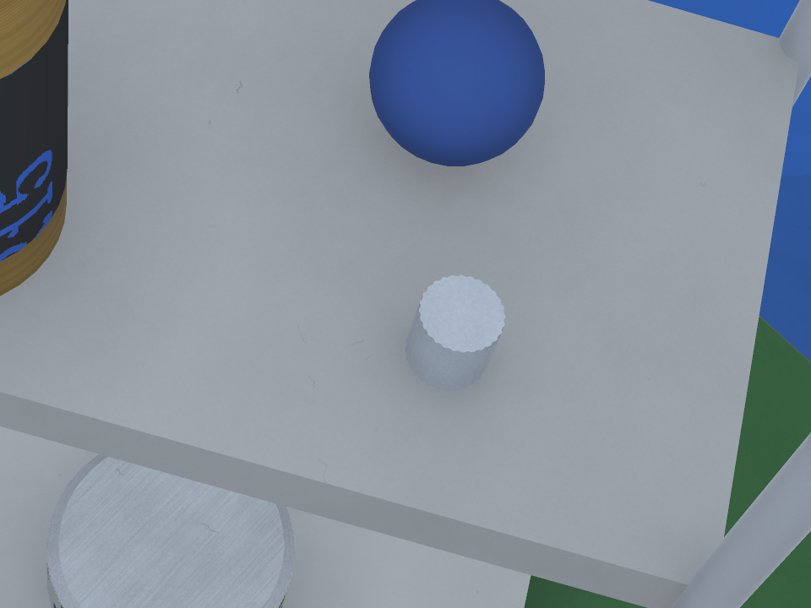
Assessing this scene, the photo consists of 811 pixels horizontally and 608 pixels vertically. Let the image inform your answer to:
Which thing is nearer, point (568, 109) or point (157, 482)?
point (568, 109)

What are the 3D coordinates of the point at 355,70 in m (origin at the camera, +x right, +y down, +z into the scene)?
(-0.012, -0.056, 0.456)

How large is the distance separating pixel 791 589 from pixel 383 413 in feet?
1.227

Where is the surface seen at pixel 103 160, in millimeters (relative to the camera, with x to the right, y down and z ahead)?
(-68, -33, 434)

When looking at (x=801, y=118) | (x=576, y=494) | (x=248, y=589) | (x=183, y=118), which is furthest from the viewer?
(x=801, y=118)

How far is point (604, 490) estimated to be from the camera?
0.414 m

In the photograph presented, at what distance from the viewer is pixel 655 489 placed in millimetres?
416

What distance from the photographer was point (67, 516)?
0.656 metres

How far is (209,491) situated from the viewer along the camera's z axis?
668 millimetres

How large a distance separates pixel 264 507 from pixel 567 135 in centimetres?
25.5

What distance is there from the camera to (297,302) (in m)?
0.424

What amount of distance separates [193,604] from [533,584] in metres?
0.144

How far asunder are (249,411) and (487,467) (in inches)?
2.06

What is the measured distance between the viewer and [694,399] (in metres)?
0.429

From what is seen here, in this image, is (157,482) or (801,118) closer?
(157,482)

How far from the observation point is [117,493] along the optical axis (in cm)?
66.3

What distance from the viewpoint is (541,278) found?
437mm
